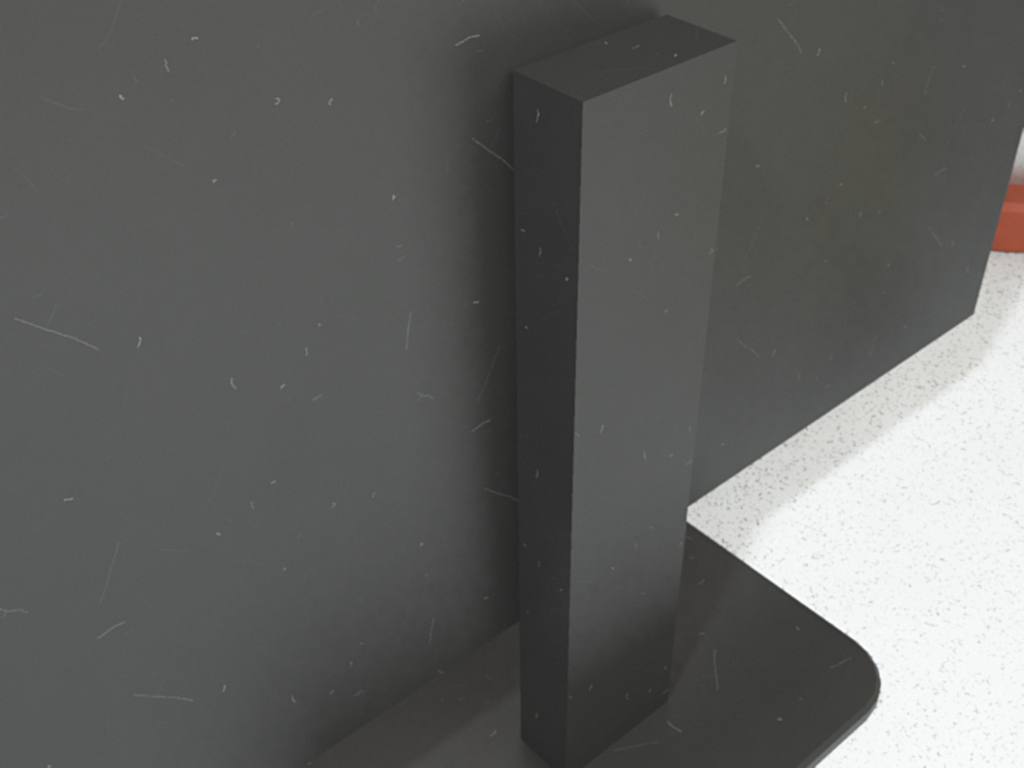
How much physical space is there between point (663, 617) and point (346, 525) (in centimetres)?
15.0

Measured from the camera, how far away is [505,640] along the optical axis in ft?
1.65

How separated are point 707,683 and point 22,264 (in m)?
0.33

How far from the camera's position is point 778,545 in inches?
22.04

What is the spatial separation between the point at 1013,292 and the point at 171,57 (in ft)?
1.99

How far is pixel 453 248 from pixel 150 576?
11.3cm

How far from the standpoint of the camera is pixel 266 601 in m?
0.33

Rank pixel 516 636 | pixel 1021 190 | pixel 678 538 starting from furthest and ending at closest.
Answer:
pixel 1021 190, pixel 516 636, pixel 678 538

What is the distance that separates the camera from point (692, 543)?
547 mm

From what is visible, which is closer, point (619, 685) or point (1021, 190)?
point (619, 685)

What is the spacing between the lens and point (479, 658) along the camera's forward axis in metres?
0.50

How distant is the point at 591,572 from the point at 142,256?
19.1 centimetres

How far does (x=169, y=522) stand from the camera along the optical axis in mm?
296

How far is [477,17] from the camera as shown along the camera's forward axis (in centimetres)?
28.7

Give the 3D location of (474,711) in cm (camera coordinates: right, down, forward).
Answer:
(-1.5, 12.8, 47.6)

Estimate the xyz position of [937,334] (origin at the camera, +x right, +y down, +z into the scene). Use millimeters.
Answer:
(195, -23, 556)

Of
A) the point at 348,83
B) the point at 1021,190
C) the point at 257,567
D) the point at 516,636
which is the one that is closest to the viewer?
the point at 348,83

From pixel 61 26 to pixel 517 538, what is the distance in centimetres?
23.0

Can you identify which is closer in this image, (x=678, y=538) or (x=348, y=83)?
(x=348, y=83)

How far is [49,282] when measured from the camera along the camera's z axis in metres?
0.24

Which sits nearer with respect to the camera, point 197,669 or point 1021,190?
point 197,669

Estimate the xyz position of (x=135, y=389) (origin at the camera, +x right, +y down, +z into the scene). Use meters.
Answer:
(-0.084, 0.001, 0.271)

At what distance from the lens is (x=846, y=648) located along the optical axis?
1.637ft
